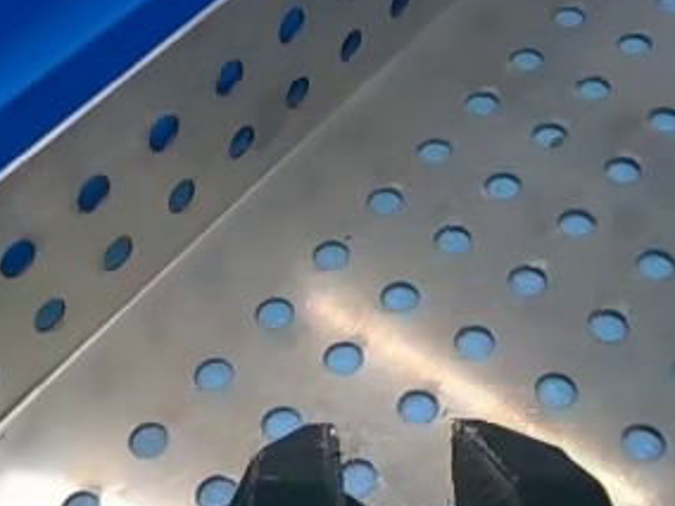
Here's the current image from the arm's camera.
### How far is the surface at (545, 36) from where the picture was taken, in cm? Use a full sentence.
The depth of the surface at (545, 36) is 21.0 cm.

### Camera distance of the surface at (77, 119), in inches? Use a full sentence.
The camera sees the surface at (77, 119) at a depth of 5.4 in.

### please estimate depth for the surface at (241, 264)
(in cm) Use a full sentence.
Seen from the camera, the surface at (241, 264) lies at a depth of 17.7 cm.

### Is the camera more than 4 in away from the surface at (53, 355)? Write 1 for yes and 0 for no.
1

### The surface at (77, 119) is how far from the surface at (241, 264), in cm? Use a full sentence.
The 3D distance between the surface at (241, 264) and the surface at (77, 119) comes to 4.9 cm.

